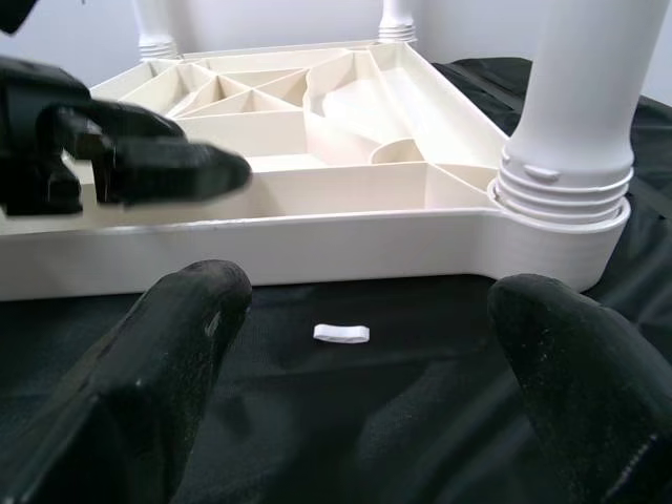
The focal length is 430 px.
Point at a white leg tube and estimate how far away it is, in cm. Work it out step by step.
Location: (565, 172)
Opposite edges: (528, 91), (632, 117)
Apparent size = √((632 - 528)² + (117 - 91)²) = 107 px
True size ≈ 4.2 cm
Depth = focal length × true size / apparent size = 430 × 4.2 / 107 = 16.9 cm
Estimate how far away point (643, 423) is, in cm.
5.7
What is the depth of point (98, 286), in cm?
22.0
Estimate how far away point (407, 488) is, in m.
0.13
